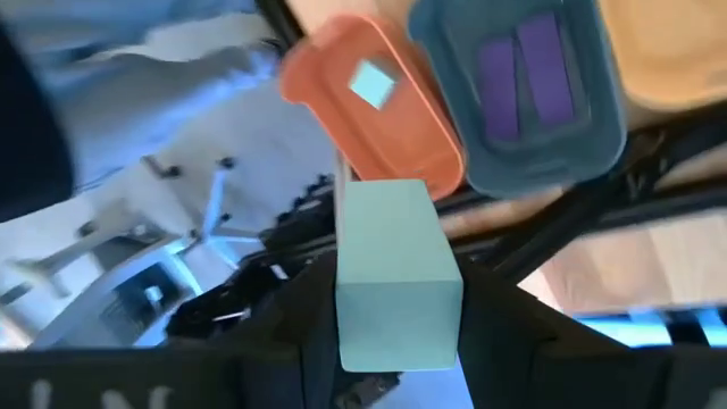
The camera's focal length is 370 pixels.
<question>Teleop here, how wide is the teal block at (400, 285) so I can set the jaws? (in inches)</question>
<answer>Looks like 1.1 in.</answer>
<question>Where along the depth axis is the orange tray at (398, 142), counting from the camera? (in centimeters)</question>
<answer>It's about 34.5 cm away.</answer>
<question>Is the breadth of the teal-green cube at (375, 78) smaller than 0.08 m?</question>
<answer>yes</answer>
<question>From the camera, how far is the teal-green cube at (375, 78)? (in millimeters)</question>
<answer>The depth is 292 mm.</answer>
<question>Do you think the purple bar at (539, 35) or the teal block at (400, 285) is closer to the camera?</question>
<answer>It's the teal block.</answer>
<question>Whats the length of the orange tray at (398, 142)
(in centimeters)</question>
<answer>close to 16.8 cm</answer>
